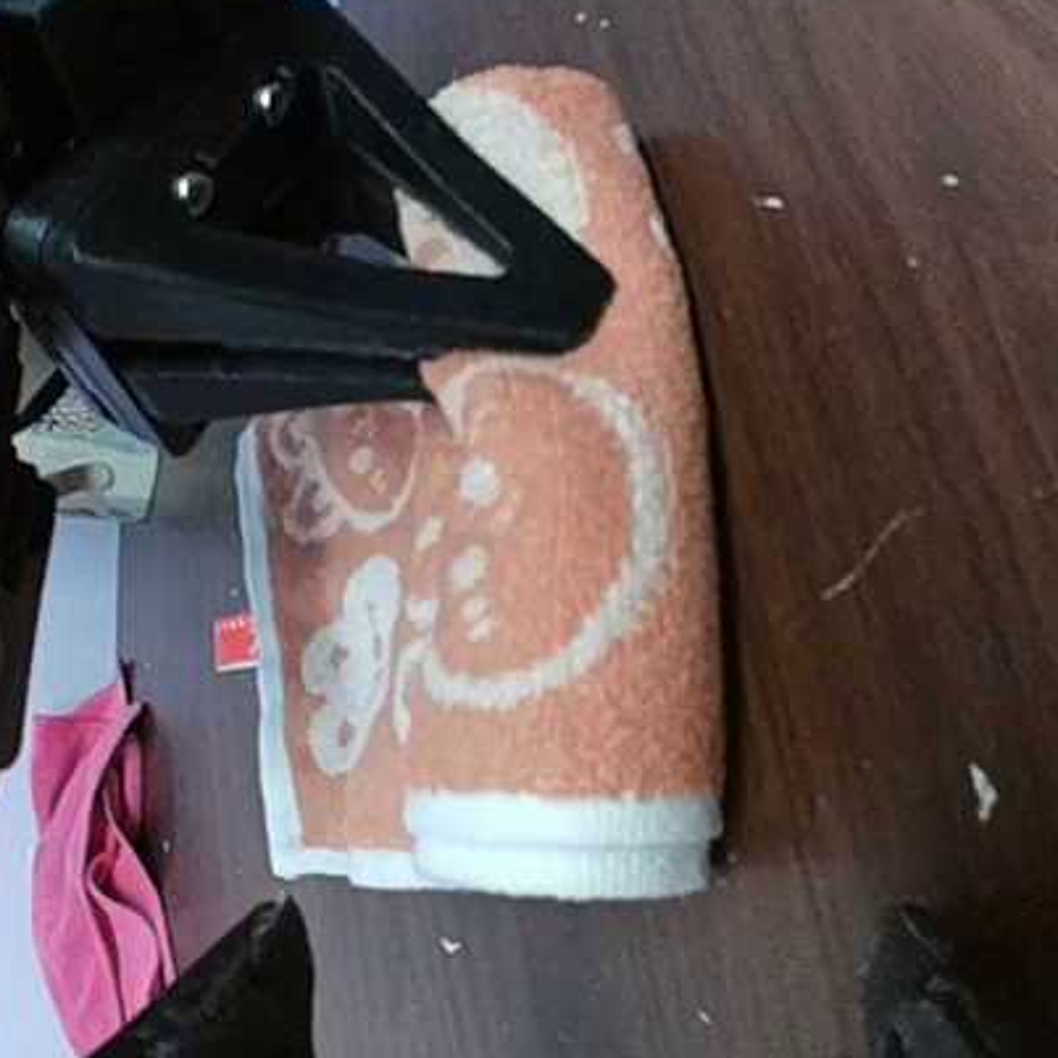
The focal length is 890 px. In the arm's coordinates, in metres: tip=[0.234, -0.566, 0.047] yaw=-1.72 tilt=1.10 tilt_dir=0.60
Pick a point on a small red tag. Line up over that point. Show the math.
Small red tag: pixel (232, 632)
Spot straight below the gripper: (768, 924)
Gap right in the picture ≈ -0.254 m
Gap up in the picture ≈ 0.066 m
Picture right, in the arm's axes = (cos(yaw), sin(yaw)) = (cos(-1.72), sin(-1.72)) = (-0.149, -0.989)
Picture up, in the arm's axes = (-sin(yaw), cos(yaw)) = (0.989, -0.149)
Move = gap right · picture right + gap up · picture up = -0.254 · (-0.149, -0.989) + 0.066 · (0.989, -0.149) = (0.103, 0.241) m
Goal = tip + move = (0.234, -0.566) + (0.103, 0.241) = (0.337, -0.325) m
Distance to move = √(0.103² + 0.241²) = 0.262 m
Lined up already (within 0.02 m)? 0.262 ≥ 0.02, so no
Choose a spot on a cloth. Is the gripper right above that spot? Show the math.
Cloth: pixel (485, 567)
Spot straight below the gripper: (768, 924)
Gap right in the picture ≈ -0.012 m
Gap up in the picture ≈ 0.048 m
Picture right, in the arm's axes = (cos(yaw), sin(yaw)) = (cos(-1.72), sin(-1.72)) = (-0.149, -0.989)
Picture up, in the arm's axes = (-sin(yaw), cos(yaw)) = (0.989, -0.149)
Move = gap right · picture right + gap up · picture up = -0.012 · (-0.149, -0.989) + 0.048 · (0.989, -0.149) = (0.049, 0.005) m
Goal = tip + move = (0.234, -0.566) + (0.049, 0.005) = (0.283, -0.561) m
Distance to move = √(0.049² + 0.005²) = 0.049 m
Lined up (within 0.02 m)? 0.049 ≥ 0.02, so no
